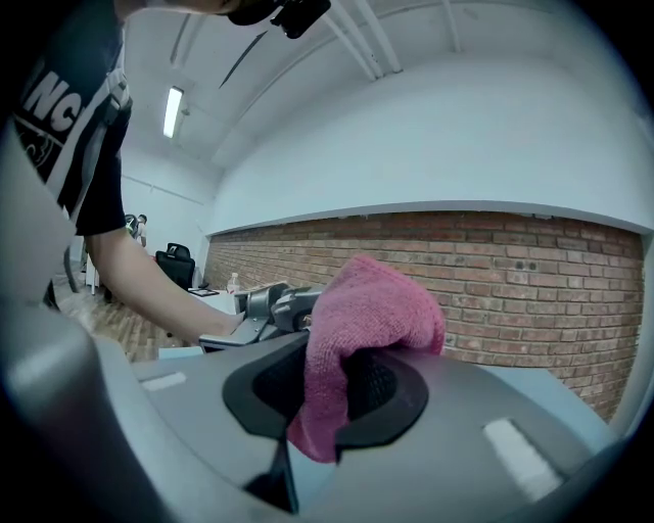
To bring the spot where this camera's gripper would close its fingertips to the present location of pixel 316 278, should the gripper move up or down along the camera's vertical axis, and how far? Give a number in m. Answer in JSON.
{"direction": "down", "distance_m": 0.087}

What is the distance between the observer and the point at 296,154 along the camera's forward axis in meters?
1.24

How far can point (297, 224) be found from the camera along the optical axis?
1.22 metres

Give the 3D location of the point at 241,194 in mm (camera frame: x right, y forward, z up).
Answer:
(-1229, 1881, 870)

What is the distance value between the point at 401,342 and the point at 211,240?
4088mm

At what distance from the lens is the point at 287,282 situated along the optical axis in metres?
1.16

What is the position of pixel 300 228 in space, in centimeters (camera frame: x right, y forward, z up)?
(-23.0, 118.6, 22.8)

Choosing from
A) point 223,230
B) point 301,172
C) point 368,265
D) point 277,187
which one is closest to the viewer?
point 368,265

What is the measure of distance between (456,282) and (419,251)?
8.55 inches

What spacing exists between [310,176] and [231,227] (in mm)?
1445

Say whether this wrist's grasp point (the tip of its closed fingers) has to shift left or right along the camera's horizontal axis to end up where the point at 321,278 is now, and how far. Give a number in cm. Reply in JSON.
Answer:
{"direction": "left", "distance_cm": 4.9}

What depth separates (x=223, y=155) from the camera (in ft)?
8.99

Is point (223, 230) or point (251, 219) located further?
point (223, 230)

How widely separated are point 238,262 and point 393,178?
1912mm

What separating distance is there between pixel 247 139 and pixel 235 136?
0.878 ft

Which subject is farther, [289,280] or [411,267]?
[289,280]

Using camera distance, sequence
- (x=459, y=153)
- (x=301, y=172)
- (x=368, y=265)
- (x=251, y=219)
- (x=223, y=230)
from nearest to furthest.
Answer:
(x=368, y=265) < (x=459, y=153) < (x=301, y=172) < (x=251, y=219) < (x=223, y=230)

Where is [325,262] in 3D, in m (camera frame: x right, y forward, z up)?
(-0.030, 0.985, -0.031)

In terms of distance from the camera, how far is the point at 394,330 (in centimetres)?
7.1

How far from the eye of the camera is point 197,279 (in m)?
2.92

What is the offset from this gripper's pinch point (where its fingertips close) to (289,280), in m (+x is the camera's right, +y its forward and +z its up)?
(-0.303, 1.042, -0.126)

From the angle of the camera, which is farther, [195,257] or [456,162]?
[195,257]

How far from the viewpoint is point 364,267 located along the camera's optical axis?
0.10 meters

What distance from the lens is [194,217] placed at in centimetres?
285.4

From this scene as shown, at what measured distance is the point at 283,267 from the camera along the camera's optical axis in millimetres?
1224

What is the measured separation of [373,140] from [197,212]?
4.00 m

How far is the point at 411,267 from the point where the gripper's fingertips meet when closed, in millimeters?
696
